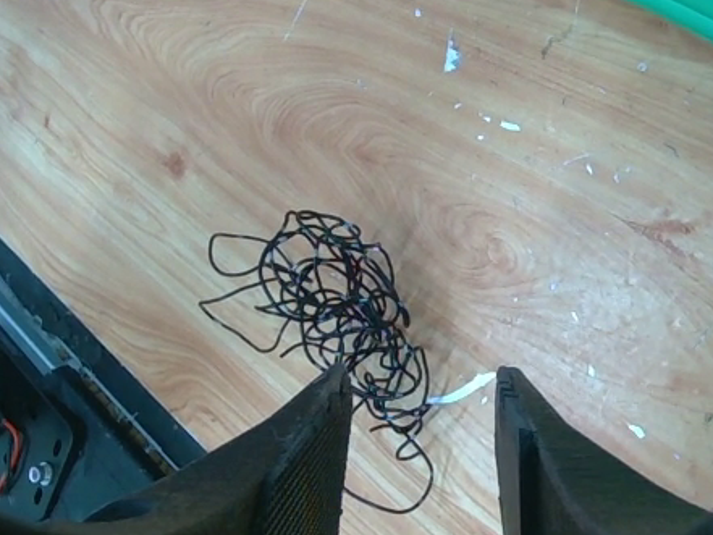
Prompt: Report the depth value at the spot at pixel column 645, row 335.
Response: Around 23.3 centimetres.

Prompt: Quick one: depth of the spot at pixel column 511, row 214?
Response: Around 26.9 centimetres.

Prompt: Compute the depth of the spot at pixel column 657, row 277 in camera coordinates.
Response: Close to 23.2 centimetres.

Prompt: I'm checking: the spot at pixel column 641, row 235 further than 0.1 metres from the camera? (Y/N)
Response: Y

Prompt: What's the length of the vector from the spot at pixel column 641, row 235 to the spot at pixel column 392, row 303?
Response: ~10.9 centimetres

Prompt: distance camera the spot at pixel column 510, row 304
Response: About 26.7 centimetres from the camera.

